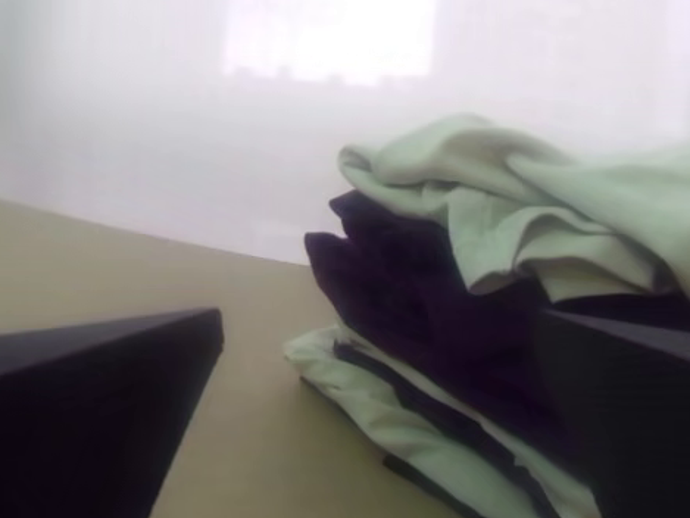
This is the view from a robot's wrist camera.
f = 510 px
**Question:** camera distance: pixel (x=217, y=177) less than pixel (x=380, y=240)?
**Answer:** no

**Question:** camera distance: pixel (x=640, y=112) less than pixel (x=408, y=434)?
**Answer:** no

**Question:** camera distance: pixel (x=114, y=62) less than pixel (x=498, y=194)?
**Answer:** no

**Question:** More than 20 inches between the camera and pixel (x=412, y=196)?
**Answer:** no

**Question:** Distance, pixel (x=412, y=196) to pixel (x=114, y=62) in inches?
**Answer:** 24.9

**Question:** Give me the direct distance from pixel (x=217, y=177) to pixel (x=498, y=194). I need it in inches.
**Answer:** 21.0

